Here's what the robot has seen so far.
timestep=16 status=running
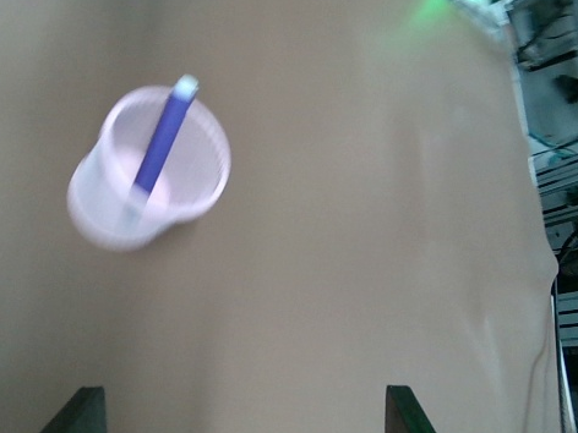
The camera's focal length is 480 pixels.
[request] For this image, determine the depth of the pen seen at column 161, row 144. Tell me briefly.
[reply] Roughly 11.8 inches from the viewpoint.
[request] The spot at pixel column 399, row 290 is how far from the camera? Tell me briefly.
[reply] 22.5 inches from the camera.
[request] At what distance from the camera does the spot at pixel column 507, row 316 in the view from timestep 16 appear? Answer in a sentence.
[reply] Its depth is about 27.4 inches.
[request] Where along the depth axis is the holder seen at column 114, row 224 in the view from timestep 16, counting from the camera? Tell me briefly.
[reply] 13.7 inches or so.
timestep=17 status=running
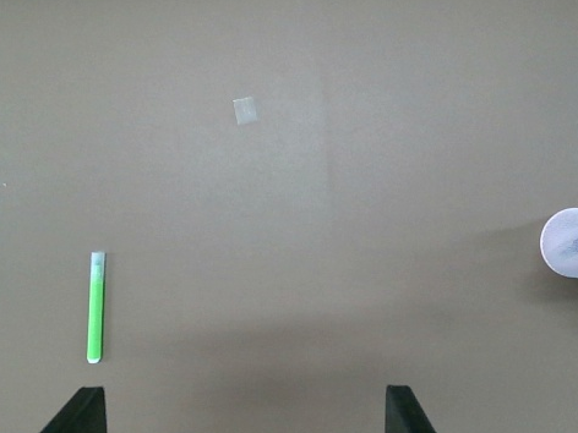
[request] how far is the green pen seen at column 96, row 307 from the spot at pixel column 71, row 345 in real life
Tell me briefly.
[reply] 2.3 inches or so.
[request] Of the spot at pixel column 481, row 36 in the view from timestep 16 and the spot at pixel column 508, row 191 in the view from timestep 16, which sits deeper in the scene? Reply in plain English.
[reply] Probably the spot at pixel column 481, row 36 in the view from timestep 16.
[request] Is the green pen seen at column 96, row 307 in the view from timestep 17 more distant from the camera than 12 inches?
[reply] yes
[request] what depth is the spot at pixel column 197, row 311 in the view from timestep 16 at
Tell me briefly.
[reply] About 16.0 inches from the camera.
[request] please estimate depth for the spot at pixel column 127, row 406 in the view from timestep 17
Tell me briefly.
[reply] Close to 22.2 inches.
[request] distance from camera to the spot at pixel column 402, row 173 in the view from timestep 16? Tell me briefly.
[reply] Somewhere near 25.5 inches.
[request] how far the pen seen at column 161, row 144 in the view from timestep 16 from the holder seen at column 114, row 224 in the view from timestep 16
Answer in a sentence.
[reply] I get 3.3 inches.
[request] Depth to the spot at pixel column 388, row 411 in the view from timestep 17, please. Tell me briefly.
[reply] 5.7 inches or so.
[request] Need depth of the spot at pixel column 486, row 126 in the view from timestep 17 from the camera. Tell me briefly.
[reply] 22.2 inches from the camera.
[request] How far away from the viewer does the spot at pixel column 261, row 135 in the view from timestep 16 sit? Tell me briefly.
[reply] 20.2 inches.
